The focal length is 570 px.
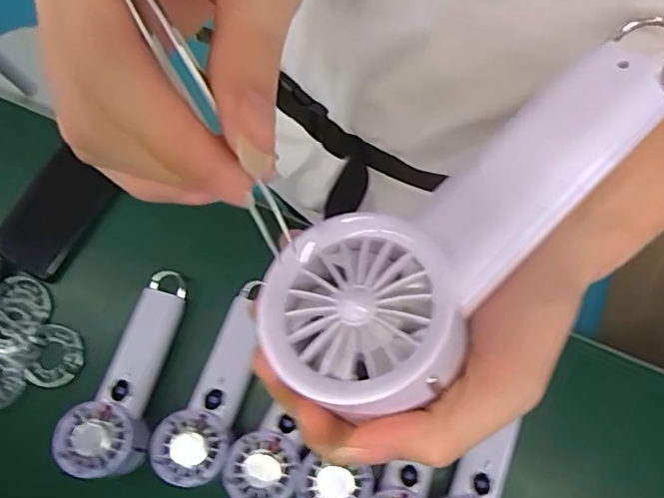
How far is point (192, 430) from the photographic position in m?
0.52

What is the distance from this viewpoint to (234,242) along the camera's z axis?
0.75 metres

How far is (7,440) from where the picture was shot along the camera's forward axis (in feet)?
2.06

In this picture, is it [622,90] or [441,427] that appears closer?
[441,427]

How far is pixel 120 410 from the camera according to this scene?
53.4 centimetres

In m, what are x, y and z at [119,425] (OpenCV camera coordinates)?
(-0.188, 0.157, 0.527)

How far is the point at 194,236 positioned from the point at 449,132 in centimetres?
47.5

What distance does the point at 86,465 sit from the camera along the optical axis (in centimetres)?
51.6

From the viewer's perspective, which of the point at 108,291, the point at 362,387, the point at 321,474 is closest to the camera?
the point at 362,387

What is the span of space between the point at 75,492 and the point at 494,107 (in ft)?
2.15

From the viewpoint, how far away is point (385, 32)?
0.26 m

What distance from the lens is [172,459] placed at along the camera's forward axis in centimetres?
51.4

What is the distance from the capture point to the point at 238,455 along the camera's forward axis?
0.51 metres

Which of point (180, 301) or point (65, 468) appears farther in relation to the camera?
point (180, 301)

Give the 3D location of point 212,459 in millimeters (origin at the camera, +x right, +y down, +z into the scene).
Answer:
(-104, 185, 514)

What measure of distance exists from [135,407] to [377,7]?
17.28 inches

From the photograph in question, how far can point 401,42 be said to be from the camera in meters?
0.27

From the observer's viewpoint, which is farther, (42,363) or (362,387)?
(42,363)

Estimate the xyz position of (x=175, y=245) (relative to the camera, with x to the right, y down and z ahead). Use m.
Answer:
(-0.187, -0.005, 0.705)

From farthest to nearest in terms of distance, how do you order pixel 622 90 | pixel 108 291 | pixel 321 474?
pixel 108 291 > pixel 321 474 > pixel 622 90

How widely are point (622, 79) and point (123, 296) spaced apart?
0.59 meters

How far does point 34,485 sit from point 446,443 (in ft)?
2.05

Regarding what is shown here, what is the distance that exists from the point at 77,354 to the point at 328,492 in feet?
0.94
